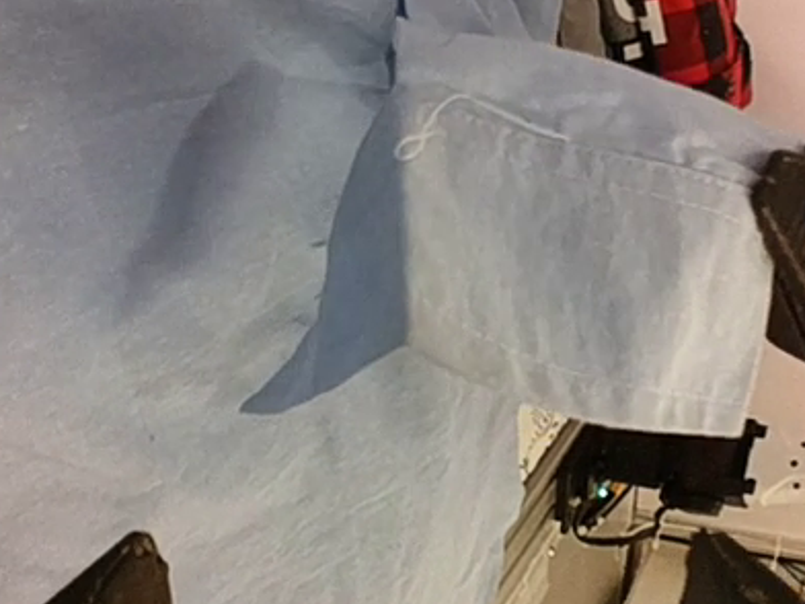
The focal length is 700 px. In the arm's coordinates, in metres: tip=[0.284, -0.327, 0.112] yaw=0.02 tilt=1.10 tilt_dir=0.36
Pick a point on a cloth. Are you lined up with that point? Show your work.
Cloth: pixel (130, 263)
Going straight down, the gripper lands at: (32, 408)
Offset right in the picture ~ 0.033 m
Offset up in the picture ~ 0.029 m
Picture right, in the arm's axes = (cos(yaw), sin(yaw)) = (cos(0.02), sin(0.02)) = (1.000, 0.020)
Picture up, in the arm's axes = (-sin(yaw), cos(yaw)) = (-0.020, 1.000)
Move = offset right * picture right + offset up * picture up = 0.033 * (1.000, 0.020) + 0.029 * (-0.020, 1.000) = (0.032, 0.030) m
New position = tip + move = (0.284, -0.327) + (0.032, 0.030) = (0.316, -0.297) m
Distance to move = sqrt(0.032**2 + 0.030**2) = 0.044 m
Lined up (within 0.02 m)? 0.044 >= 0.02, so no
